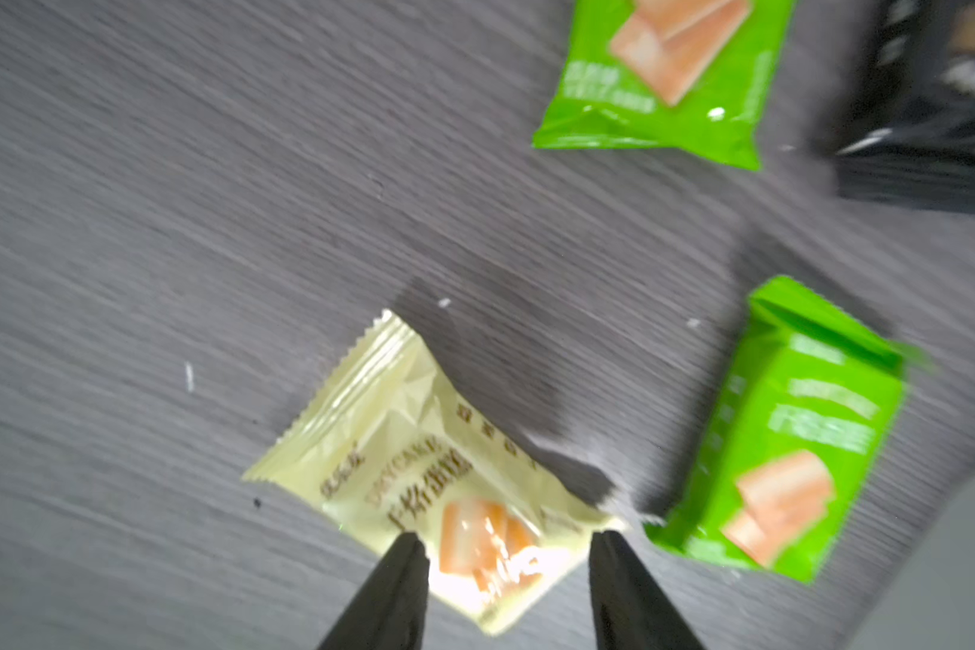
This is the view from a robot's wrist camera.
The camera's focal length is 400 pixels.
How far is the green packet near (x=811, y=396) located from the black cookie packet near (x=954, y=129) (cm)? They're about 6.4 cm apart.
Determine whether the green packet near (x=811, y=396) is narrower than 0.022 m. No.
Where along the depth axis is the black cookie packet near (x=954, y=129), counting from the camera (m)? Approximately 0.091 m.
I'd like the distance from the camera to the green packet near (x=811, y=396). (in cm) Maybe 10.6 cm.
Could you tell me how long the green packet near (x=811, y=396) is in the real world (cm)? My estimate is 7.2 cm.
